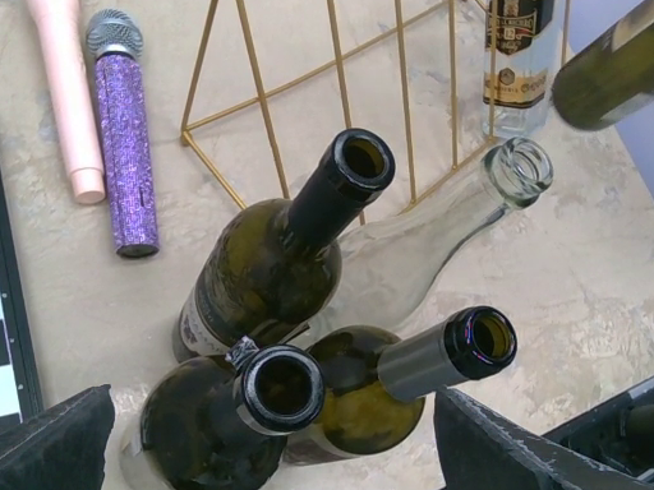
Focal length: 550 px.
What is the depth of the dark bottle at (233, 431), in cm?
26.6
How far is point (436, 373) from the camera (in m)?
0.233
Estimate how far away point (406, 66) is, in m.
0.658
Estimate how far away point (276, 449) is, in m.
0.264
